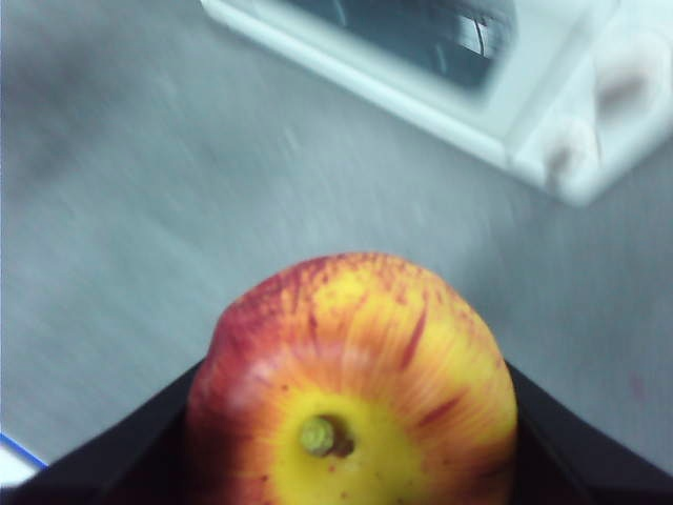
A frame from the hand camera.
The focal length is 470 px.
- the apple near (358, 389) or the spot at pixel (226, 226) farther away: spot at pixel (226, 226)
- range to the spot at pixel (436, 204) (centimetres): 39
- camera depth of the spot at pixel (317, 412) (centimetres): 8
- point-to-point distance the spot at pixel (317, 412)–the spot at pixel (436, 204) (centimetres): 33
- depth at the spot at pixel (178, 57) (centimetres): 44
